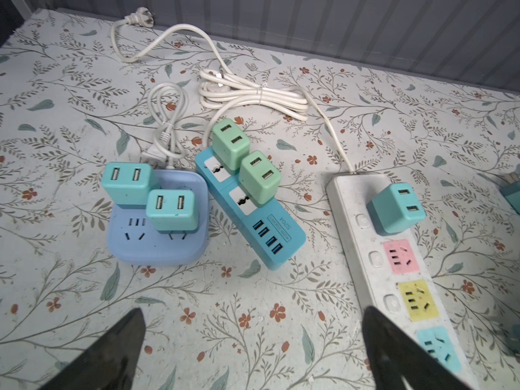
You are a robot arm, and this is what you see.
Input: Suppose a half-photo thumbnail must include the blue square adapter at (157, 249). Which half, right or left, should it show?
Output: Left.
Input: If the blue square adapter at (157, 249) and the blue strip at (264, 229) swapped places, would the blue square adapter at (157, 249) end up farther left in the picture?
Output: No.
